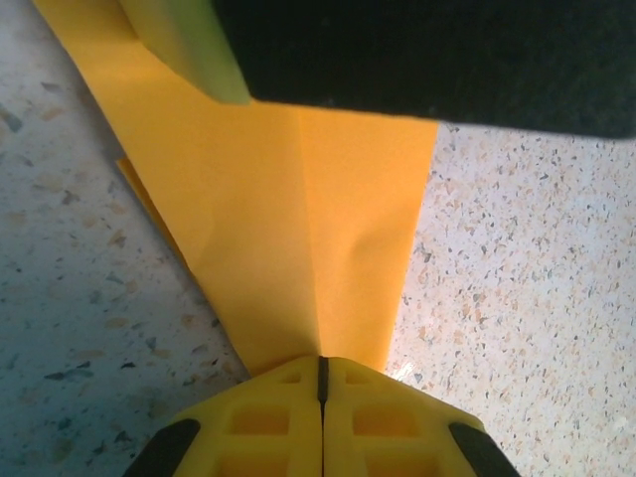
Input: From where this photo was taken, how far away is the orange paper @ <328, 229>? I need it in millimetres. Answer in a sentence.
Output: The orange paper @ <328, 229> sits about 93mm away.
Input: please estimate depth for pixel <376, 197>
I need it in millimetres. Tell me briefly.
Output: 100mm or so.
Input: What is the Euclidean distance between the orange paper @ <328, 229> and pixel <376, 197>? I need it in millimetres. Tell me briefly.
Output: approx 17mm
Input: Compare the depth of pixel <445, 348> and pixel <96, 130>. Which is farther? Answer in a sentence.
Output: Pixel <445, 348> is the more distant one.
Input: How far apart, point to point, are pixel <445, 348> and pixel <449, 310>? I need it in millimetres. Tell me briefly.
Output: Roughly 12mm.
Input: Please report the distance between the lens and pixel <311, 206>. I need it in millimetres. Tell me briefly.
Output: Around 89mm.
